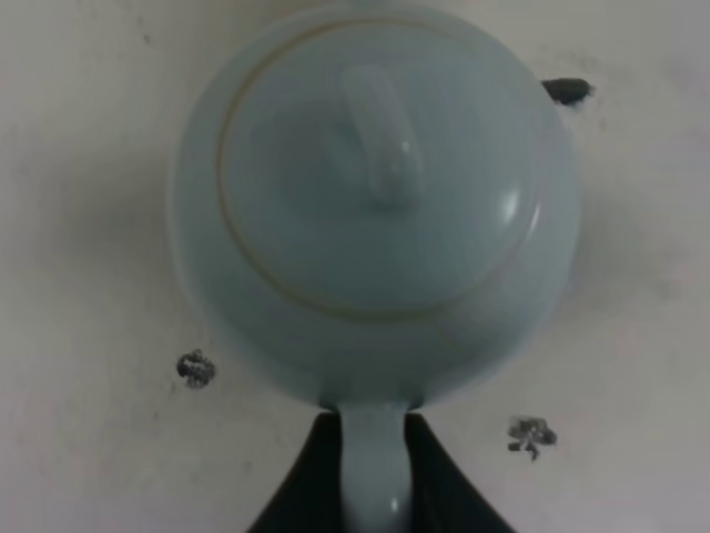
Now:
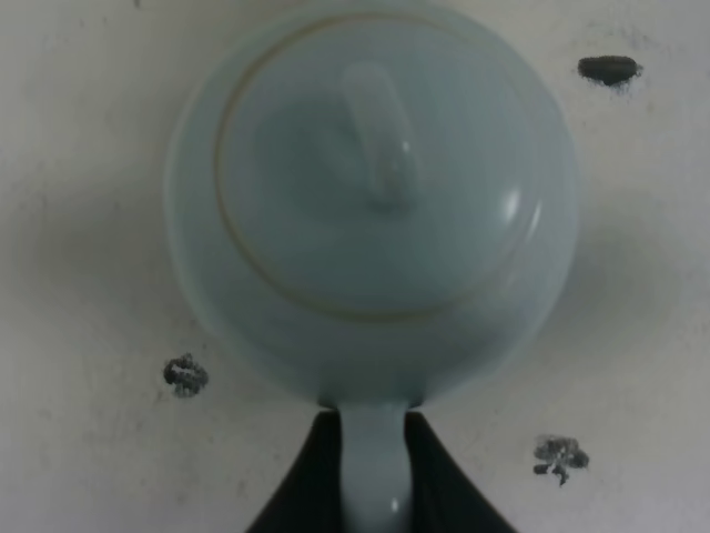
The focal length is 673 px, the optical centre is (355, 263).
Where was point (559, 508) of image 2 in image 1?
[531, 482]
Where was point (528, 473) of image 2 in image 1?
[503, 450]
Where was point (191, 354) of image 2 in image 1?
[200, 349]
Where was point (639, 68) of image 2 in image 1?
[591, 88]
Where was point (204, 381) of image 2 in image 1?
[213, 374]
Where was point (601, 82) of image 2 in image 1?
[559, 101]
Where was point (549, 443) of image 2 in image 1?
[521, 423]
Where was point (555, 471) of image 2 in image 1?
[527, 448]
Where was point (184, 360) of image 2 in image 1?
[195, 355]
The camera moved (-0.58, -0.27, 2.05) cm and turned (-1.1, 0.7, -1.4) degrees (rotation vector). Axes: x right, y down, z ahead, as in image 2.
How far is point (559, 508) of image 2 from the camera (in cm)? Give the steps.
In image 1: (531, 482)
Lens distortion: small
Corrected for the turn = (531, 482) rotated by (1.1, -0.7, 1.4) degrees = (516, 471)
Shift in x = 516 − 559 = -43 px
Pixels from centre = 516 − 355 = 161 px
Depth = (focal length × move right − pixels from centre × move ahead) ÷ shift = (673 × (-0.58) − 161 × 2.05) ÷ (-43) = (-390.34 − 330.05) ÷ (-43) = -720.39 ÷ (-43) = 16.8 cm
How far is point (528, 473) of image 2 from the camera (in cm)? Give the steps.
In image 1: (503, 450)
Lens distortion: small
Corrected for the turn = (503, 450) rotated by (1.1, -0.7, 1.4) degrees = (489, 439)
Shift in x = 489 − 528 = -39 px
Pixels from centre = 489 − 355 = 134 px
Depth = (focal length × move right − pixels from centre × move ahead) ÷ shift = (673 × (-0.58) − 134 × 2.05) ÷ (-39) = (-390.34 − 274.7) ÷ (-39) = -665.04 ÷ (-39) = 17.1 cm
